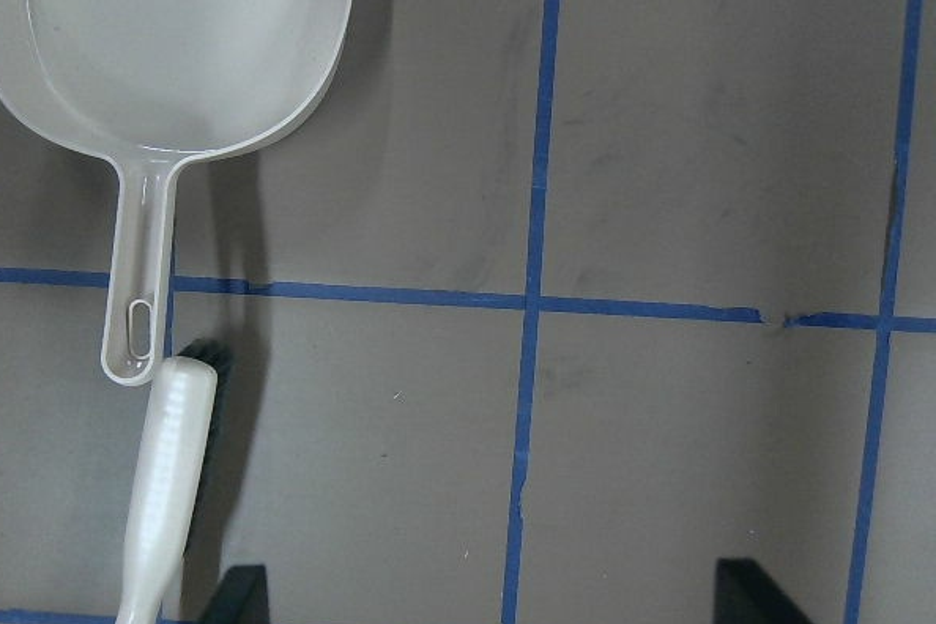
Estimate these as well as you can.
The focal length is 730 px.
Operator: How much should the hand move in the plane at right angles to the fingers to point right at the handle at (x=142, y=240)? Use inches. Just the number. Count right and down as positive.
Robot: [-7.0, -2.9]
Operator: Robot, how far forward along the approach axis is the handle at (x=142, y=240) from your fingertips? Use inches. Just the number.
Robot: 10.1
Operator: How far is the white dustpan at (x=156, y=55) laterally from where the fingertips are? Use inches. Just the number. Count right as positive.
Robot: -7.7
Operator: For alignment with the white dustpan at (x=156, y=55), how much vertical motion in the tool frame does the gripper need? Use inches. Just the number. Use signs: + is down.
Robot: -7.6
